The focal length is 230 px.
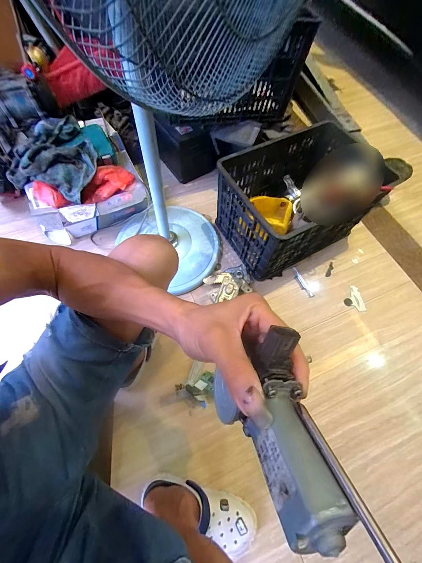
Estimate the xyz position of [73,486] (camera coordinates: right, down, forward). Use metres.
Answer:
(-0.215, 0.320, 0.355)

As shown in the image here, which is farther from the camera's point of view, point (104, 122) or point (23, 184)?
point (104, 122)

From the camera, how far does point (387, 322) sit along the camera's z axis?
777 mm

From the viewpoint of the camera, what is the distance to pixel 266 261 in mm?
726

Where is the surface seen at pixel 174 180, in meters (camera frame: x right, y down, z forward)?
(-0.168, -0.468, 1.052)

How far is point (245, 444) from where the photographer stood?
636 millimetres

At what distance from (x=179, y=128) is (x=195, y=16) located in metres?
0.681

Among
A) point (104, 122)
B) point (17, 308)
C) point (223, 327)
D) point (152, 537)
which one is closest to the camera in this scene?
point (223, 327)

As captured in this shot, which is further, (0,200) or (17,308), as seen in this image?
(0,200)

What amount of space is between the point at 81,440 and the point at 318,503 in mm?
412

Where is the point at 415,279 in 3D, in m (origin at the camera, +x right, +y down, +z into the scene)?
(0.770, -0.008, 0.856)

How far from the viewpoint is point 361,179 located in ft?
2.149

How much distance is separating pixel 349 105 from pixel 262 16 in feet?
4.779

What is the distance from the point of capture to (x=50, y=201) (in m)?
0.739

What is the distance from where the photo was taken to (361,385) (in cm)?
69.8

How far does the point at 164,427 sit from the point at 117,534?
1.089 ft

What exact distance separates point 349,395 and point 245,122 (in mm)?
972

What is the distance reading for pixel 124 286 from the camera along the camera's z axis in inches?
10.78

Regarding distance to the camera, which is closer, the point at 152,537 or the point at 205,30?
the point at 205,30

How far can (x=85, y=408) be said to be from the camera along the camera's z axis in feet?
1.277

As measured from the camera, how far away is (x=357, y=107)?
50.86 inches

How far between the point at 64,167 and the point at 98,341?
2.242ft

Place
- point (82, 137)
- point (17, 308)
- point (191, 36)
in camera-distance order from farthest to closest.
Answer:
1. point (82, 137)
2. point (17, 308)
3. point (191, 36)
